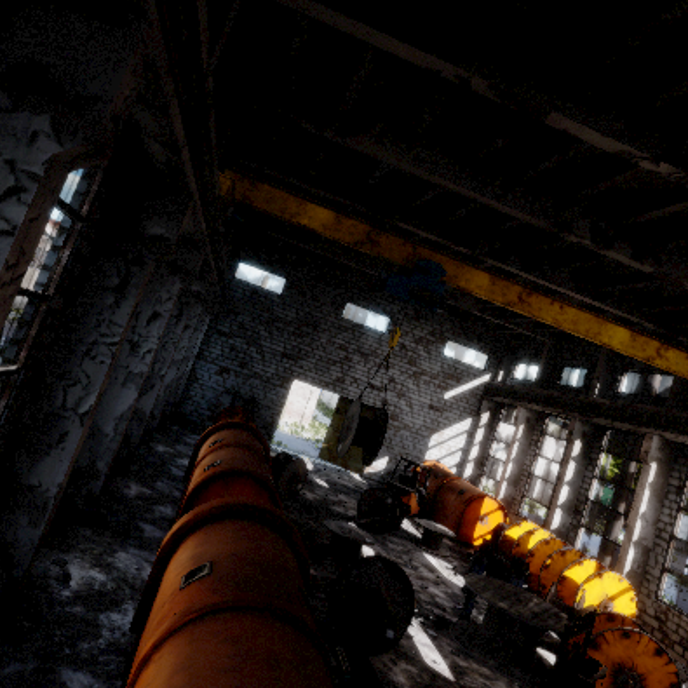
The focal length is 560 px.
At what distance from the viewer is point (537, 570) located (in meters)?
18.9

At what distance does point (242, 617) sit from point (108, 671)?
11.2 feet

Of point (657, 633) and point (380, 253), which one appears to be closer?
point (380, 253)

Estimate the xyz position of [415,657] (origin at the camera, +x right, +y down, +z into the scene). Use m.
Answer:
(1.42, 6.20, 11.69)

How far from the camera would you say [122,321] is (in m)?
7.90

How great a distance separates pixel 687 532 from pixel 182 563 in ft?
223

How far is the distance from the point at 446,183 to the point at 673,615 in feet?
50.3

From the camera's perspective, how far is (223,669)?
4.87 m

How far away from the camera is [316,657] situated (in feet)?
18.9

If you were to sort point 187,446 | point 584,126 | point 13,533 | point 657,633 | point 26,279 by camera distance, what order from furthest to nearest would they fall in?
point 26,279
point 187,446
point 657,633
point 584,126
point 13,533

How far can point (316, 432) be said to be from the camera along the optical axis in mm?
47998

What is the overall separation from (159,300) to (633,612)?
51.0 feet

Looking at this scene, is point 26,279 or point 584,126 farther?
point 26,279

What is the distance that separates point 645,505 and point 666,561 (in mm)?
1753

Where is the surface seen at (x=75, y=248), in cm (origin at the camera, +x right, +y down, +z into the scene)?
(-348, -126, 711)

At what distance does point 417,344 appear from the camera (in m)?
32.4

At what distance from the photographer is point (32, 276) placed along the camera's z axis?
217 feet

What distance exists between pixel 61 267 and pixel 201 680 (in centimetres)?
497

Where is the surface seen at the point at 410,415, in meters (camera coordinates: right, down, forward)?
(3.77, 3.96, 32.39)

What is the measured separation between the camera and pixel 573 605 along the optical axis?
53.2ft

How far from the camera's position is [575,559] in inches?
680

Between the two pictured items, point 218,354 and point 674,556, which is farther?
point 674,556

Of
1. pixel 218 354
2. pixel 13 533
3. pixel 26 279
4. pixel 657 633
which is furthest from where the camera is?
pixel 26 279
